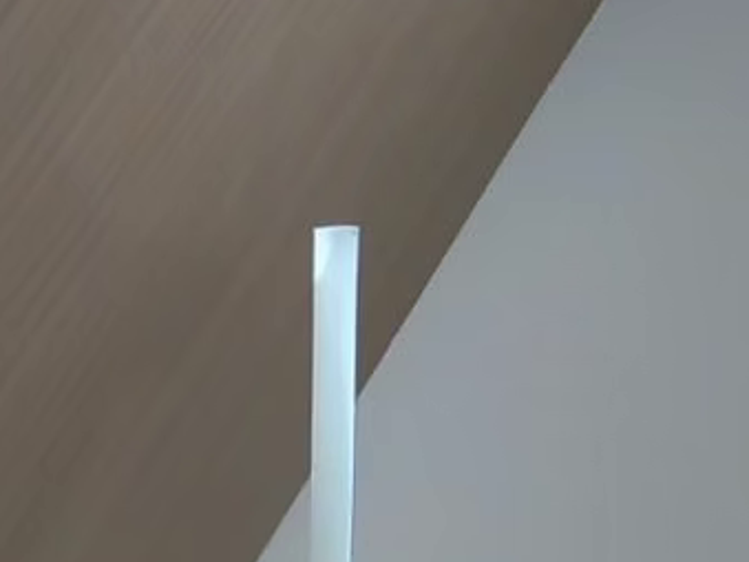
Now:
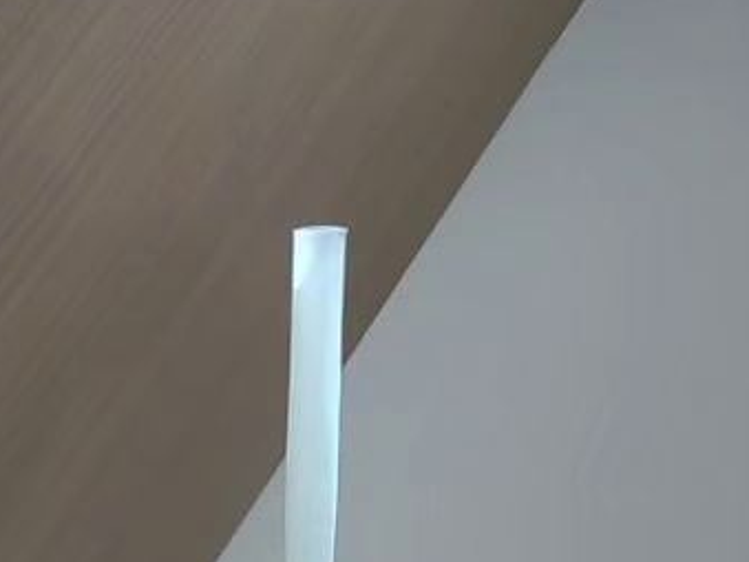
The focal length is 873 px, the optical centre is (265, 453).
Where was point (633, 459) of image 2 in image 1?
[657, 455]
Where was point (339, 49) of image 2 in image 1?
[351, 70]
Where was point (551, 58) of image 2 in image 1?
[561, 70]
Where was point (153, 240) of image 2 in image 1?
[180, 256]
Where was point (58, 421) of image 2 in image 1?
[96, 431]
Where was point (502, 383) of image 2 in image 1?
[525, 387]
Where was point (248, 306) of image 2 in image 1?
[273, 318]
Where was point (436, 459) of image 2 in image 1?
[462, 462]
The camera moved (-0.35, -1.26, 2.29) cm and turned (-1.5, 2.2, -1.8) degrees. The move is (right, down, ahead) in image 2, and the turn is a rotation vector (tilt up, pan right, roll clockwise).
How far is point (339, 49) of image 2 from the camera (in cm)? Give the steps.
Match in image 1: (351, 70)
Lens distortion: small
With the camera's turn undone = (351, 70) rotated by (1.5, -2.2, 1.8) degrees = (331, 46)
Shift in x = 331 − 339 = -8 px, too small to triangulate
Estimated depth ≈ 53.8 cm
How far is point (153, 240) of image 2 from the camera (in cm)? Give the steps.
Match in image 1: (180, 256)
Lens distortion: small
With the camera's turn undone = (180, 256) rotated by (1.5, -2.2, 1.8) degrees = (152, 228)
Shift in y = 228 − 240 = -12 px
Pixels from centre = 228 − 453 = -225 px
Depth = (focal length × move down − pixels from centre × move ahead) / shift = (873 × (-1.26) − (-225) × 2.29) / (-12) = (-1099.98 − (-515.25)) / (-12) = -584.73 / (-12) = 48.7 cm
